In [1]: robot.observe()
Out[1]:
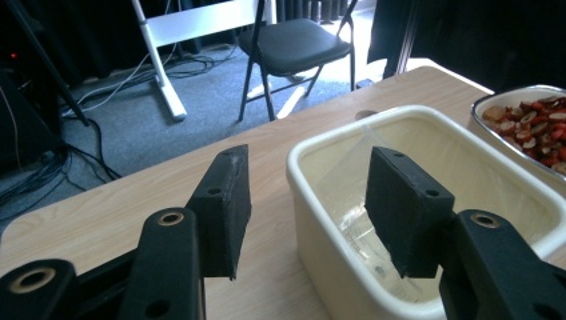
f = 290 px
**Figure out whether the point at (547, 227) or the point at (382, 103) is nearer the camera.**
The point at (547, 227).

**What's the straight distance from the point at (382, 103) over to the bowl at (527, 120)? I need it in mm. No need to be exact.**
Approximately 265 millimetres.

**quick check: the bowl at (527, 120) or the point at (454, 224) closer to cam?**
The point at (454, 224).

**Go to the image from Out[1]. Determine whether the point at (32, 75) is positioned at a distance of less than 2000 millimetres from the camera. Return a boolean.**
True

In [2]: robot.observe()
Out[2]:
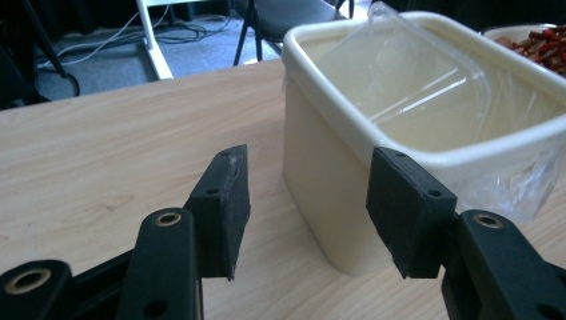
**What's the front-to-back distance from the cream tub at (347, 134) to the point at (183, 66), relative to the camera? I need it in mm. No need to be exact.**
Approximately 1472 millimetres.

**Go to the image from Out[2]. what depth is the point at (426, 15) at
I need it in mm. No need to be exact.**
Approximately 256 millimetres.

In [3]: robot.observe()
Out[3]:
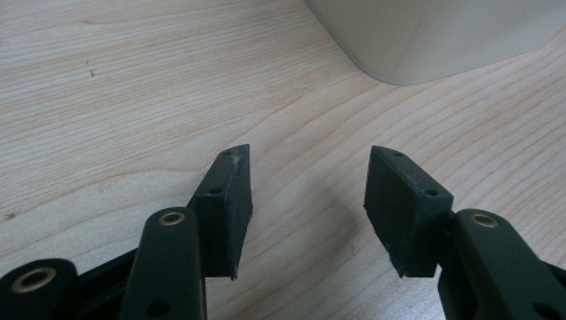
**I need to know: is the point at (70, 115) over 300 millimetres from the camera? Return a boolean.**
False

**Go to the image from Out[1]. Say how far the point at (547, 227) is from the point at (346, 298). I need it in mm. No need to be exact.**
Approximately 146 millimetres.

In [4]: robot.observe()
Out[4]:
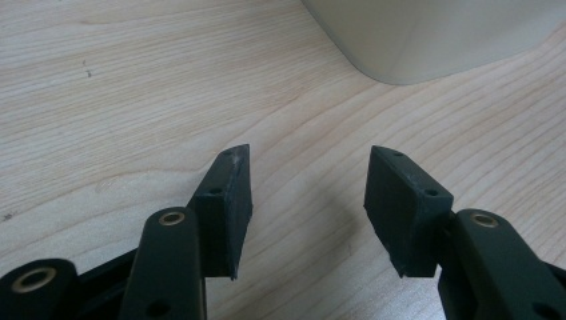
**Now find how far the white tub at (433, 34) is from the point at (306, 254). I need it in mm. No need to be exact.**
Approximately 107 millimetres.

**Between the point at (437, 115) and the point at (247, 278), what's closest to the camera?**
The point at (247, 278).

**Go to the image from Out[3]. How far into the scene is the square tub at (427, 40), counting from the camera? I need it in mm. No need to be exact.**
Approximately 126 millimetres.

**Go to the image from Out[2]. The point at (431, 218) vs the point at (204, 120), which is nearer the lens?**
The point at (431, 218).

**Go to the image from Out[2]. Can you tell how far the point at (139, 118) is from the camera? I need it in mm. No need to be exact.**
Approximately 359 millimetres.

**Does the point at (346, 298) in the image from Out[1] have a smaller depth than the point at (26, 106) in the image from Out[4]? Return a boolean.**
False

